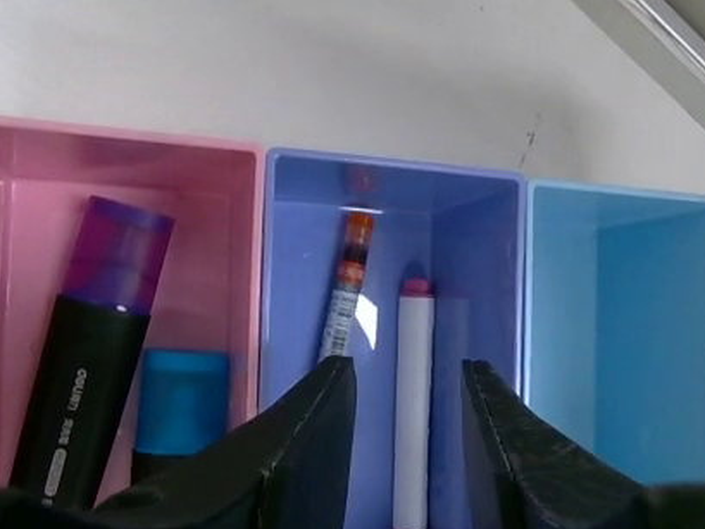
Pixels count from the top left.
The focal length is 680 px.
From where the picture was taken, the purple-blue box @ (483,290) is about 8.3 inches away.
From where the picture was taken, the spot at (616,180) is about 11.4 inches away.
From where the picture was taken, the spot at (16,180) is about 8.8 inches away.
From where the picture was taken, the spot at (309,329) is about 9.6 inches away.
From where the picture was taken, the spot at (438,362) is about 9.6 inches away.
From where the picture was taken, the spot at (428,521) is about 9.6 inches away.
